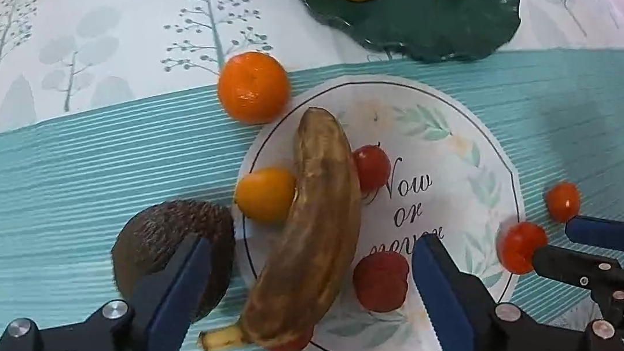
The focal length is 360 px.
**Question:** If I tell you to grab whichever is farther right in the image, which do you take, the cherry tomato at 522,238 or the tangerine at 252,89?
[A] the cherry tomato
[B] the tangerine
**Answer:** A

**Question:** A mislabeled point sits on the cherry tomato at 522,238 although it was supposed to mark the tangerine at 252,89. Is the mistake an offset to the right or left?
[A] left
[B] right
**Answer:** B

**Question:** Suppose the image is a map with north at the top. Is the tangerine at 252,89 north of the cherry tomato at 522,238?
[A] no
[B] yes
**Answer:** B

**Question:** Would pulling the white plate at 452,186 to the left bring it closer to the centre of the photo?
[A] yes
[B] no
**Answer:** A

**Question:** Where should a robot be, left or right of the green plate at 417,18, to push it away from the side edge of the picture it's nearest?
[A] left
[B] right
**Answer:** B

